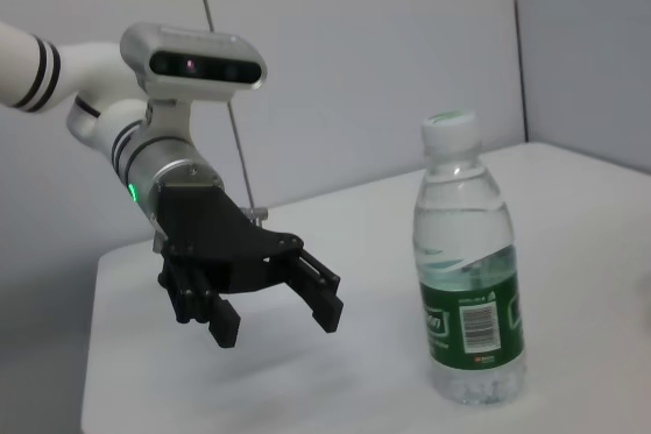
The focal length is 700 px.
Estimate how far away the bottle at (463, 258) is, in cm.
40.3
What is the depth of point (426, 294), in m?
0.43
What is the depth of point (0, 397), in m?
0.92
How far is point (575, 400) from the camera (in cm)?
43.5
